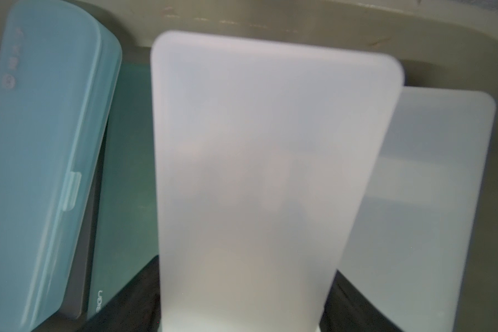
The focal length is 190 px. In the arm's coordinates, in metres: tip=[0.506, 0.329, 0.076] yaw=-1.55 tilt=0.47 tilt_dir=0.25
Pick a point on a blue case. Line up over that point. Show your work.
Blue case: pixel (59, 59)
Going straight down, the gripper lands at: (245, 231)
Offset right in the picture ~ -0.108 m
Offset up in the picture ~ 0.107 m
Picture right, in the arm's axes = (cos(yaw), sin(yaw)) = (cos(-1.55), sin(-1.55)) = (0.021, -1.000)
Picture up, in the arm's axes = (-sin(yaw), cos(yaw)) = (1.000, 0.021)
Move = offset right * picture right + offset up * picture up = -0.108 * (0.021, -1.000) + 0.107 * (1.000, 0.021) = (0.105, 0.110) m
Target = tip + move = (0.506, 0.329) + (0.105, 0.110) = (0.611, 0.439) m
Length of the move = sqrt(0.105**2 + 0.110**2) = 0.152 m
Already lined up (within 0.02 m)? 0.152 >= 0.02, so no
